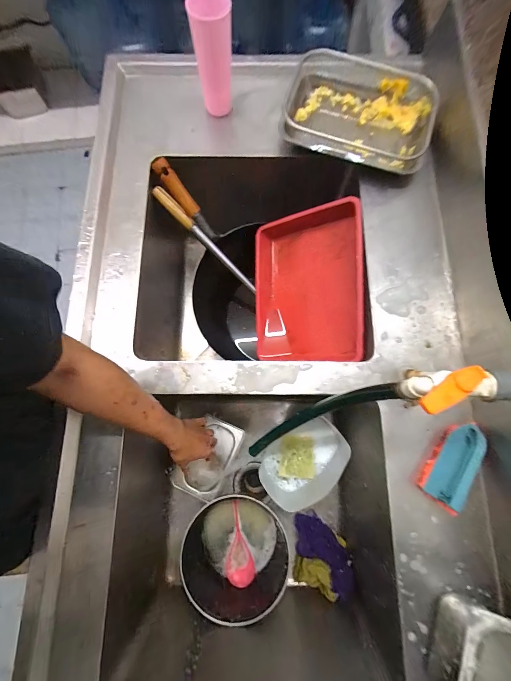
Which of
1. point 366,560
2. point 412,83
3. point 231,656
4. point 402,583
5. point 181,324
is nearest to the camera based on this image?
point 402,583

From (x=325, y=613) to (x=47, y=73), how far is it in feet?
9.964

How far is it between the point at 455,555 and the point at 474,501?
9.0 centimetres

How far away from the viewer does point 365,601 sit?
0.577 metres

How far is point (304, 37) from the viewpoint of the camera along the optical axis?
4.381ft

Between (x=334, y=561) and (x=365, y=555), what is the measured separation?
73 mm

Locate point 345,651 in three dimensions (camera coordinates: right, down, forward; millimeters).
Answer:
(159, 548, 495)

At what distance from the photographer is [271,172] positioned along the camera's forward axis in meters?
0.619

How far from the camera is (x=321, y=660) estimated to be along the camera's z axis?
48.7 cm

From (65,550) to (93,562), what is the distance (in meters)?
0.050

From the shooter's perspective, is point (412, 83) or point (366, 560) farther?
point (366, 560)

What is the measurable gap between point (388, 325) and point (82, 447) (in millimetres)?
585

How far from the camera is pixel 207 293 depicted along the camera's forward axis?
817mm

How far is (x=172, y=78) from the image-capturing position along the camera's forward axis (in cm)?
63.1

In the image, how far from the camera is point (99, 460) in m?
0.474

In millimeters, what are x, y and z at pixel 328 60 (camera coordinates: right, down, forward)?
(151, -578, 578)

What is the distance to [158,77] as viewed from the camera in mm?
645

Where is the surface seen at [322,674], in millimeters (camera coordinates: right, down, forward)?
(111, 552, 464)

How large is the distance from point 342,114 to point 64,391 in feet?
2.448

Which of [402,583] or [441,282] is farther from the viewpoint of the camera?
[441,282]

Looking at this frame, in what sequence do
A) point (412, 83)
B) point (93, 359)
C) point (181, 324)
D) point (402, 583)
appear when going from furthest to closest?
point (181, 324)
point (412, 83)
point (402, 583)
point (93, 359)

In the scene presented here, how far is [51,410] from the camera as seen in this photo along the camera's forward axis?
420mm

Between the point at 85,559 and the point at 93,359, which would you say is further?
the point at 85,559
